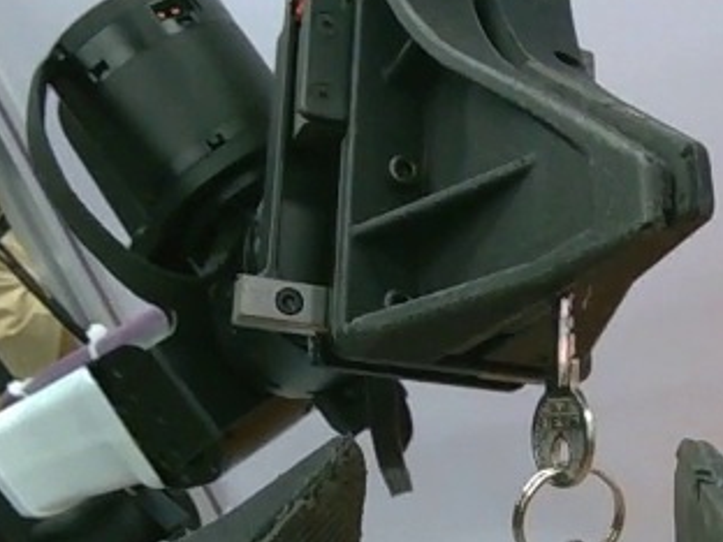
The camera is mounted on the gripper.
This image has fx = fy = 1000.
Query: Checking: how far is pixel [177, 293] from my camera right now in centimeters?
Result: 31.5cm or so.
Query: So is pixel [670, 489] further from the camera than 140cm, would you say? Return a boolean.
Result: False
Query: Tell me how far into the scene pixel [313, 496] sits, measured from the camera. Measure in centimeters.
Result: Estimated at 11.7cm.
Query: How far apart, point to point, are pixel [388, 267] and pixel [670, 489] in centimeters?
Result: Close to 57.2cm.
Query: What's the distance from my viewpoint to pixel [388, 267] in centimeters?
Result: That's 20.5cm.
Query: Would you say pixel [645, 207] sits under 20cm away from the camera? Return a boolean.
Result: True
